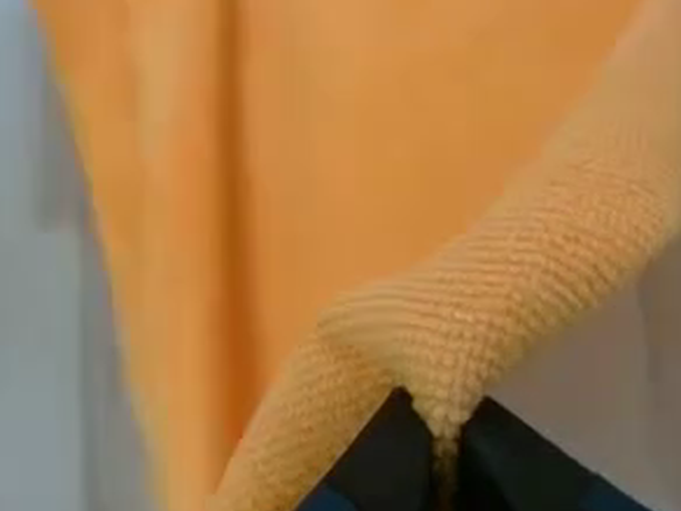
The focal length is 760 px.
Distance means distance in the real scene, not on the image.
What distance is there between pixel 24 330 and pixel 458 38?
177 mm

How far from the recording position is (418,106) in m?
0.193

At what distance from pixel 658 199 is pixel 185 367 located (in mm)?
130

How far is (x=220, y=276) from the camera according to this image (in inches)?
8.18

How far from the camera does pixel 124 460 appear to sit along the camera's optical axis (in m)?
0.235

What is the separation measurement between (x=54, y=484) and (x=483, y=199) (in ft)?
0.560

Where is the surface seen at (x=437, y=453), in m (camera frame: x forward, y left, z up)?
(0.087, -0.011, -0.023)

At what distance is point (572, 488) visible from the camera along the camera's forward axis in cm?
7.0

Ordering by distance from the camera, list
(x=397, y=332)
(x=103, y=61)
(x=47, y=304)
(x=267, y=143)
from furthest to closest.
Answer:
(x=47, y=304)
(x=103, y=61)
(x=267, y=143)
(x=397, y=332)

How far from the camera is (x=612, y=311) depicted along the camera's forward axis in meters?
0.168

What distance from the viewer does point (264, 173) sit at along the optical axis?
21.2 cm

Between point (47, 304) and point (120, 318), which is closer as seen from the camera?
point (120, 318)

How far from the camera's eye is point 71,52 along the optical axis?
24.1cm

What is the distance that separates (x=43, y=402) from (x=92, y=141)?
90 mm

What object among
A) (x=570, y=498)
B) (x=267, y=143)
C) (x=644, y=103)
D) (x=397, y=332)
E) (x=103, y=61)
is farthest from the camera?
(x=103, y=61)

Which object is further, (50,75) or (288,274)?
(50,75)

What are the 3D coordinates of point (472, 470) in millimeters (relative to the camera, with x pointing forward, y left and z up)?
(83, -15, -24)

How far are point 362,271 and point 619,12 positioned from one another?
0.086m

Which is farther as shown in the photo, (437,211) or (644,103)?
(437,211)

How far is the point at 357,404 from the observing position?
0.116 meters

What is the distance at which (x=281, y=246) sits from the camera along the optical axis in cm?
20.7

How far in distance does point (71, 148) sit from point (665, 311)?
7.75 inches

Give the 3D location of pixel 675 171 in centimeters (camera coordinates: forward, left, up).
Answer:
(13.1, -5.9, 1.5)
